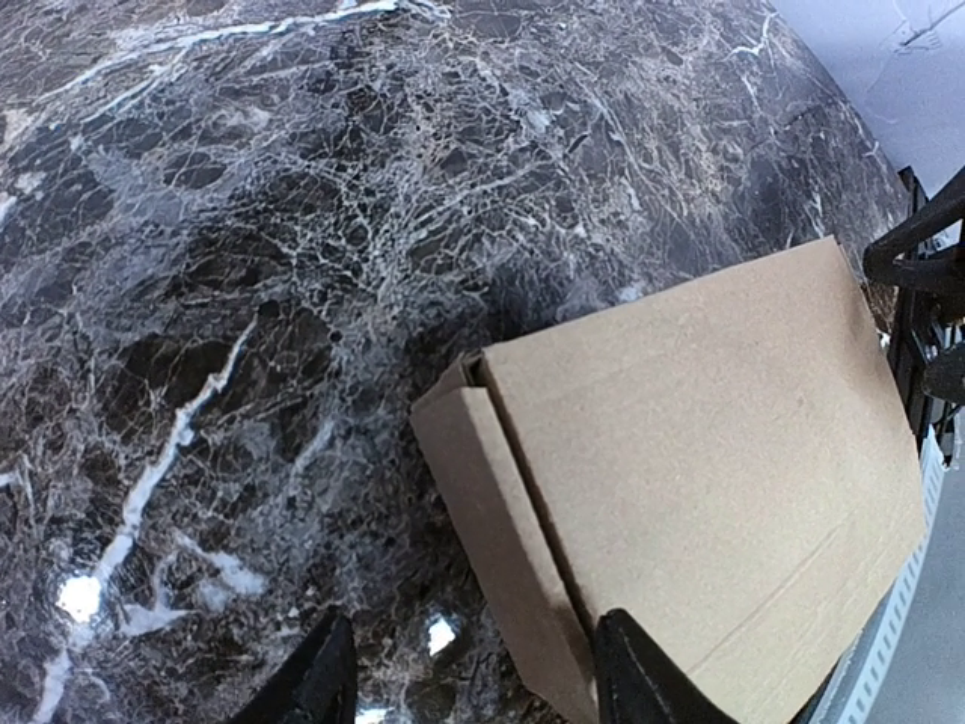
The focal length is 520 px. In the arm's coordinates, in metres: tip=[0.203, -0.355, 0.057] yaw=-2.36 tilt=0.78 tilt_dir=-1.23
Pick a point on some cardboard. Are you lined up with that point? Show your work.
Cardboard: at (688, 456)
Where the gripper would land if lowered vertically: (416, 599)
Offset right in the picture ≈ 0.050 m
Offset up in the picture ≈ 0.036 m
Picture right, in the arm's axes = (cos(yaw), sin(yaw)) = (cos(-2.36), sin(-2.36)) = (-0.710, -0.704)
Picture up, in the arm's axes = (-sin(yaw), cos(yaw)) = (0.704, -0.710)
Move = offset right · picture right + offset up · picture up = 0.050 · (-0.710, -0.704) + 0.036 · (0.704, -0.710) = (-0.010, -0.061) m
Goal = tip + move = (0.203, -0.355) + (-0.010, -0.061) = (0.193, -0.416) m
Length of the move = √((-0.010)² + (-0.061)²) = 0.062 m
Lined up (within 0.02 m)? 0.062 ≥ 0.02, so no
